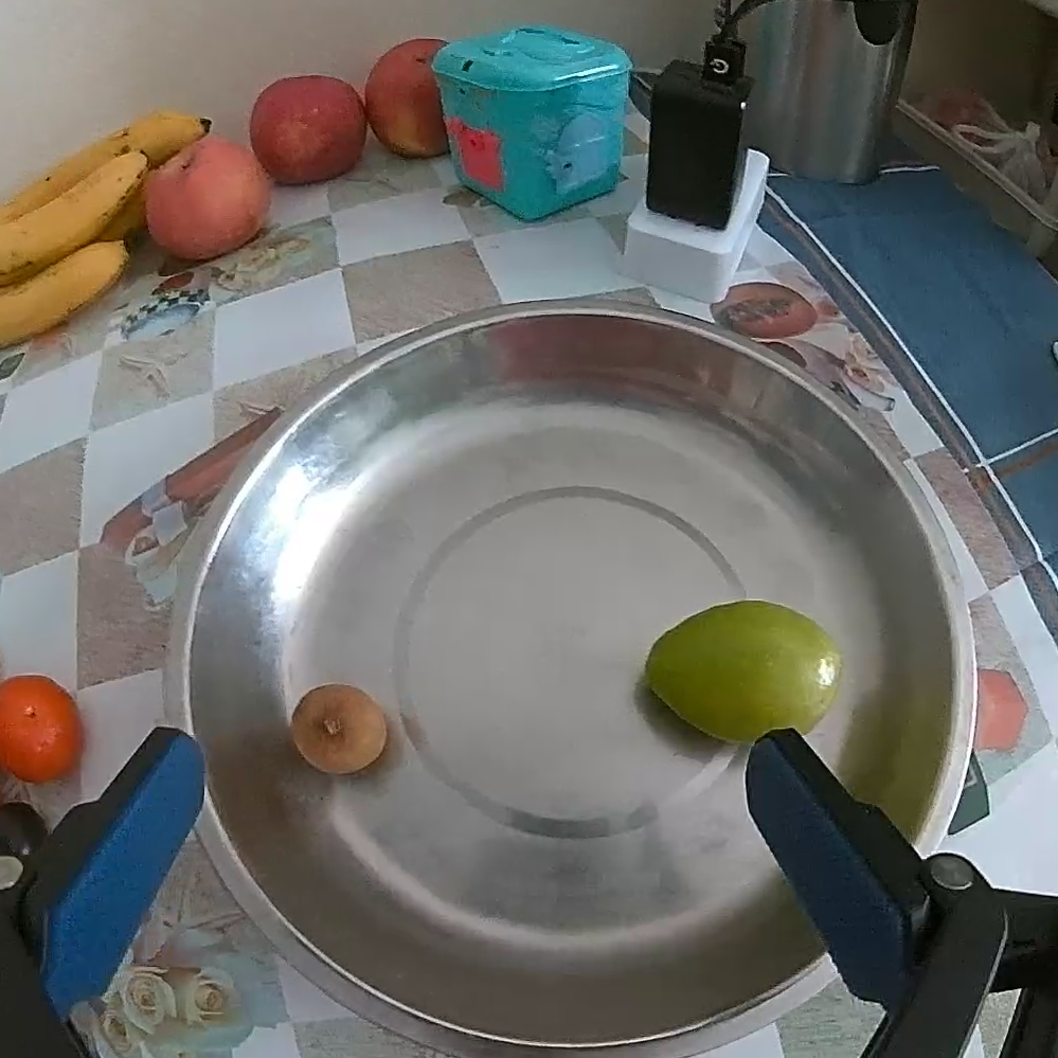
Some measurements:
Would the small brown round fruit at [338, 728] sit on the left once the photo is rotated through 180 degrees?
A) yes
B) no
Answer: B)
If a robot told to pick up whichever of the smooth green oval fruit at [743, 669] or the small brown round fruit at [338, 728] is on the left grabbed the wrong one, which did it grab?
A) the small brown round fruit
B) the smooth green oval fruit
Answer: B)
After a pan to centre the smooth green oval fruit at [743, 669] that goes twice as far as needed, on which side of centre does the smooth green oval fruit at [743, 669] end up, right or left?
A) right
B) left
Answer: B)
